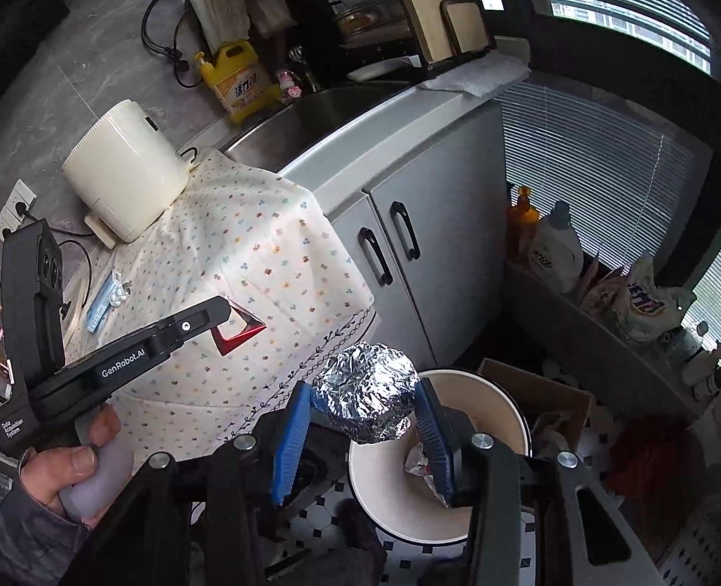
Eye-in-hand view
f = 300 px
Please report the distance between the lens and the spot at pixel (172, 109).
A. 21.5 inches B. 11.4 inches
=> A.
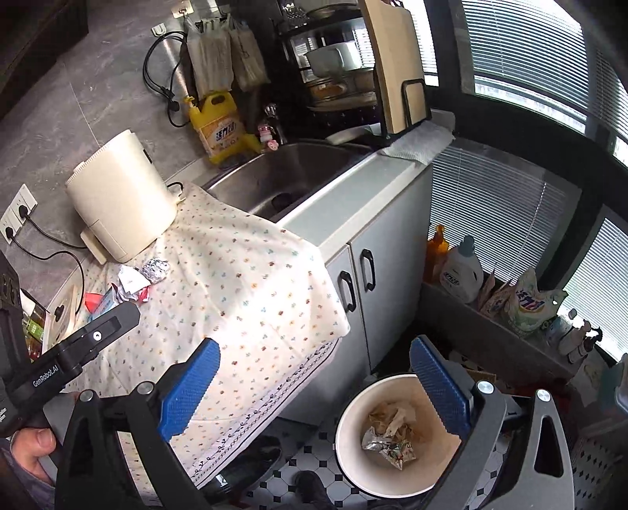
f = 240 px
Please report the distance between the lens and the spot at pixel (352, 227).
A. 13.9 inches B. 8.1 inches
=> A.
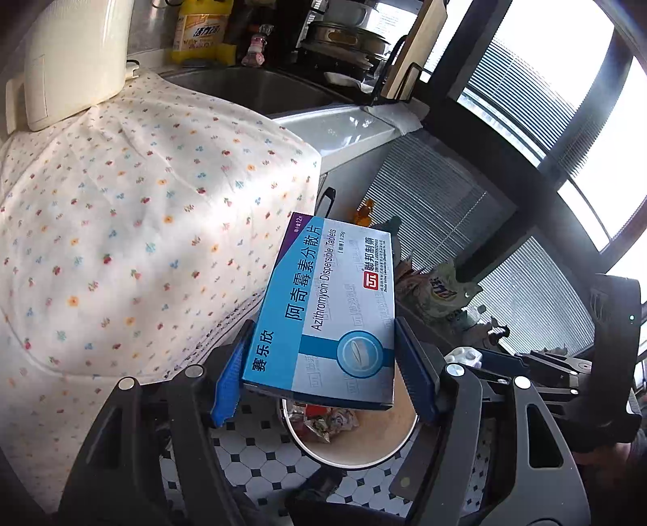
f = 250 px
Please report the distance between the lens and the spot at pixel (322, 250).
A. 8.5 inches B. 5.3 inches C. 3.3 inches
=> B.
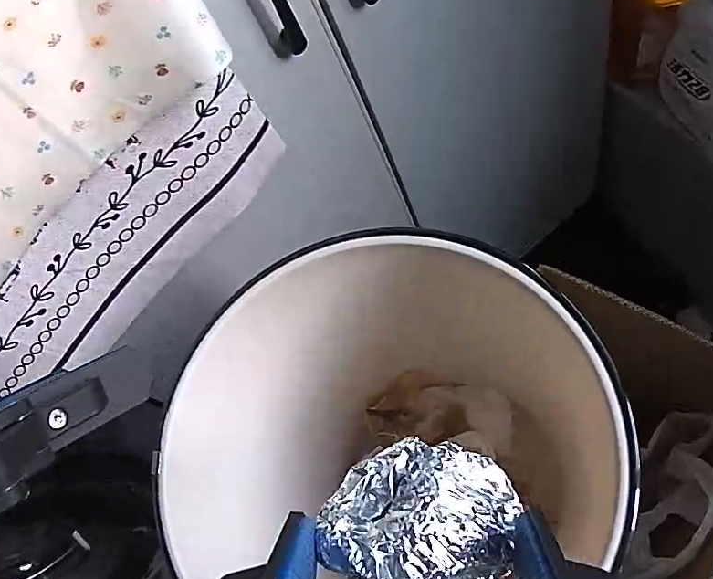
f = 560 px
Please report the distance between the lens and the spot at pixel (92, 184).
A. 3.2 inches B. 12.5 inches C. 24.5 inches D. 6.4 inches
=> B.
